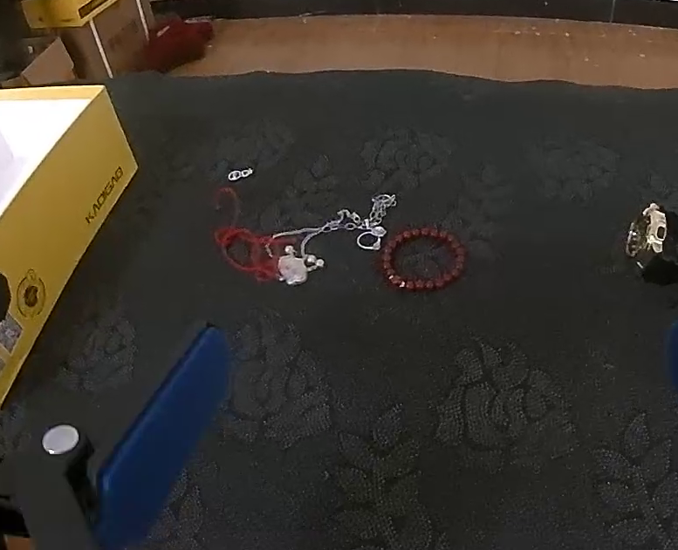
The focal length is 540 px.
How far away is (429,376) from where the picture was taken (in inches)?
14.51

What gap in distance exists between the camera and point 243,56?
1597mm

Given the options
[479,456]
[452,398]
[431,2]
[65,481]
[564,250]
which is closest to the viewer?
[65,481]

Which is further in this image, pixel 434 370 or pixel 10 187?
pixel 10 187

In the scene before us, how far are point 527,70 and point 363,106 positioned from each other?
3.264 feet

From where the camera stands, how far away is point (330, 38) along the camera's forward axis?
1586mm

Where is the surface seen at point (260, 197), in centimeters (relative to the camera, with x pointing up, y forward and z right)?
(7.2, 50.6, -7.6)

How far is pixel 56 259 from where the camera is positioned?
1.494 feet

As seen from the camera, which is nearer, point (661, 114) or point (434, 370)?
point (434, 370)

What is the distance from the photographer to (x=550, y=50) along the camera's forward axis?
139.9 centimetres

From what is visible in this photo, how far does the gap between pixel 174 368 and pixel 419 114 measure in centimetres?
50.4

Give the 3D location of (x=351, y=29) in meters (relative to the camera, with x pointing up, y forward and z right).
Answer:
(0.794, 1.617, 0.019)

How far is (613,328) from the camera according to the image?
0.361 meters

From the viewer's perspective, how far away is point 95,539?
0.198 feet

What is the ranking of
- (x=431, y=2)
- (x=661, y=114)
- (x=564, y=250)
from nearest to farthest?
(x=564, y=250) < (x=661, y=114) < (x=431, y=2)

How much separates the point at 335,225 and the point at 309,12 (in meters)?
1.502

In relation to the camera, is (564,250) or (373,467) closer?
(373,467)

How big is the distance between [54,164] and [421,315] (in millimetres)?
348

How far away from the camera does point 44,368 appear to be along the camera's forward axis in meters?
0.419

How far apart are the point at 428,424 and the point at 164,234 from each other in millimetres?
299

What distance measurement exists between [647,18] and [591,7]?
0.208 meters

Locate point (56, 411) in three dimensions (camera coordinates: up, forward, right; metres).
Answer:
(-0.121, 0.392, -0.238)

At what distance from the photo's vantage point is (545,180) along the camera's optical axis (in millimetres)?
464
